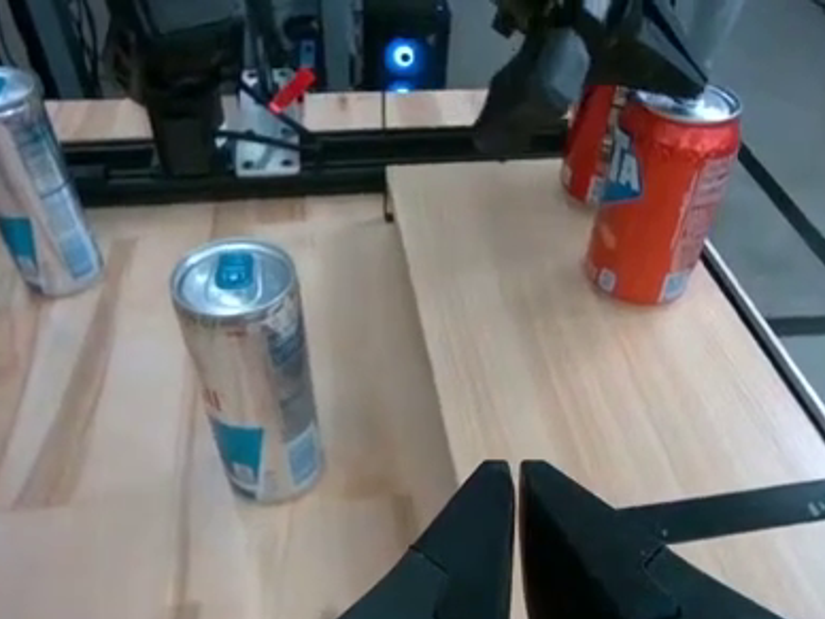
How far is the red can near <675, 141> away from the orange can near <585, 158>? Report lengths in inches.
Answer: 5.0 inches
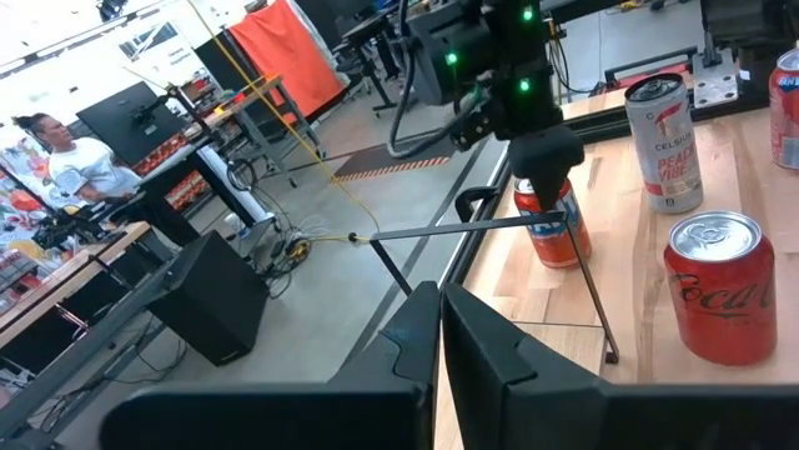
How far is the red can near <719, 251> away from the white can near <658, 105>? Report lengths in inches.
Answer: 7.8 inches
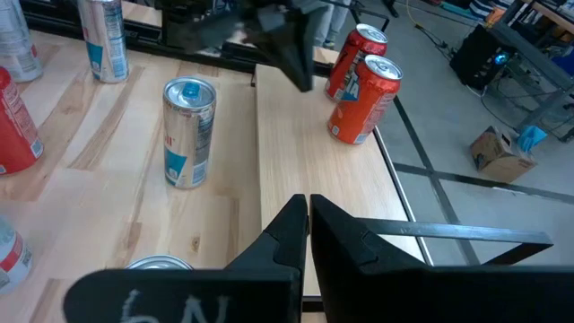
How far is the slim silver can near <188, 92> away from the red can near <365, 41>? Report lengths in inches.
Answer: 11.1 inches
